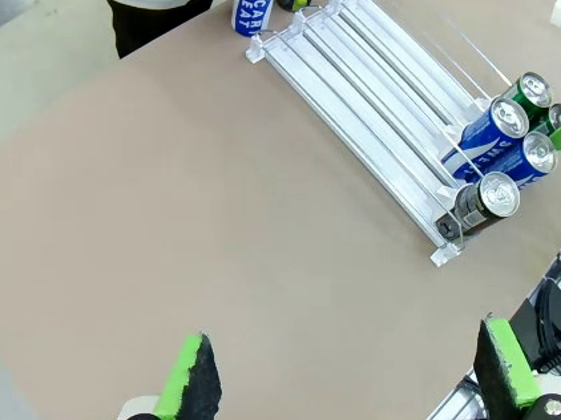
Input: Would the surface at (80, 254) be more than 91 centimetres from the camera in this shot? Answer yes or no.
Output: no
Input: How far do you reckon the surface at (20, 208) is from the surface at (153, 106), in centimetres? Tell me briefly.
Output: ~20.8 centimetres
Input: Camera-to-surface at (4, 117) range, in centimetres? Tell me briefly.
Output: Maybe 145.1 centimetres.
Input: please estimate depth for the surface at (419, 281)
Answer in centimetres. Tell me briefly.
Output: Roughly 57.4 centimetres from the viewpoint.
